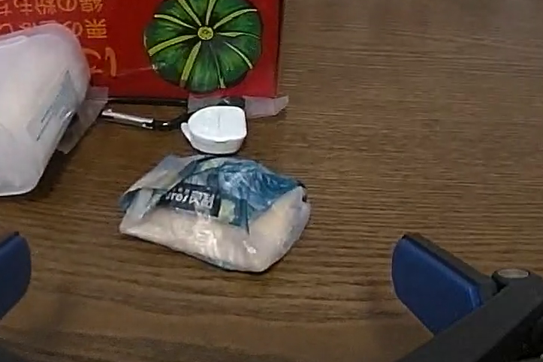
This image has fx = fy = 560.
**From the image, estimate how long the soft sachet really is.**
6.6 cm

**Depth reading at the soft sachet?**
20.2 cm

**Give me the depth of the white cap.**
25.9 cm

